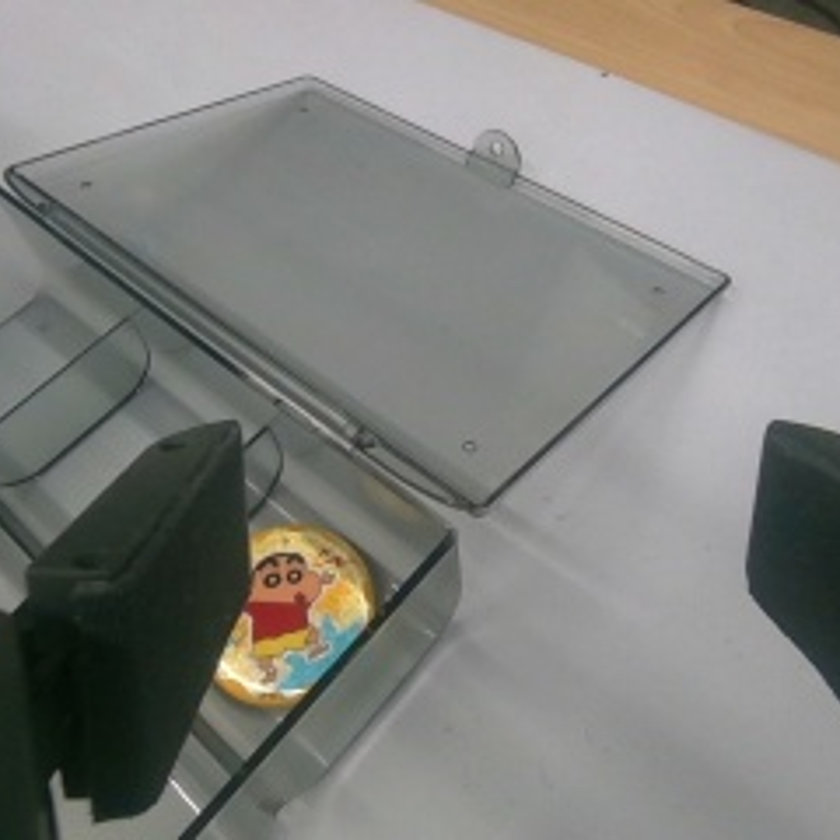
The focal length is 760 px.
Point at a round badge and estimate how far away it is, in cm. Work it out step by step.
Position in the image: (309, 603)
Edges: (279, 704), (326, 531)
Size in pixels = √((326 - 279)² + (704 - 531)²) = 179 px
True size ≈ 4.1 cm
Distance = focal length × true size / size in pixels = 760 × 4.1 / 179 = 17.4 cm
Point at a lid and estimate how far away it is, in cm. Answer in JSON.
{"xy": [439, 306], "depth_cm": 23.6}
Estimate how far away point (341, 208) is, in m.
0.26
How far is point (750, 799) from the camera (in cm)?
15.9
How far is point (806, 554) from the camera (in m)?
0.08
